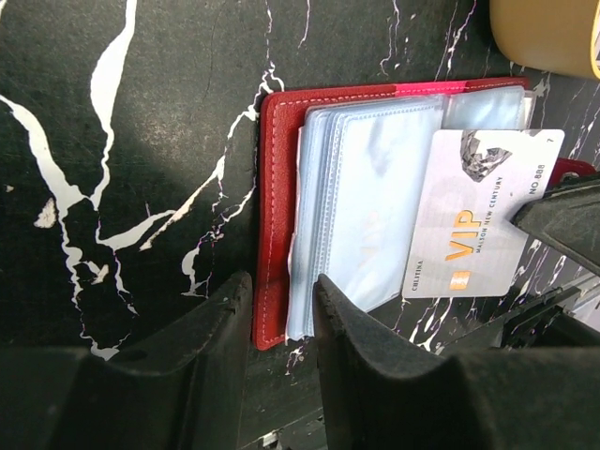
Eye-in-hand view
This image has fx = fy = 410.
Prompt: the pale VIP credit card at [477, 225] or the dark-red card holder at [276, 187] nearer to camera
Return JSON.
Response: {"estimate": "dark-red card holder"}

Prompt: Depth estimate for the point at [129, 302], please. I need it in meters. Return JSON.
Response: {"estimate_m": 0.123}

Prompt: Give the range difference of the point at [164, 232] relative to the point at [45, 233]. I need it in meters. Return JSON.
Response: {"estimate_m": 0.021}

